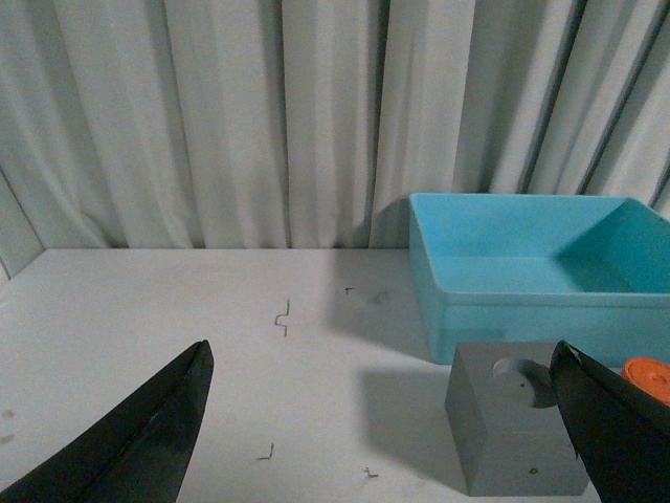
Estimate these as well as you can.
the surface at (x=199, y=201) distance to camera (cm): 60
Euclidean distance the surface at (x=336, y=161) to the surface at (x=239, y=352) (cm): 28
depth diff the surface at (x=528, y=96) - the surface at (x=264, y=485) (cm): 19
the surface at (x=239, y=352)/the surface at (x=336, y=161) farther from lens: surface at (x=336, y=161)
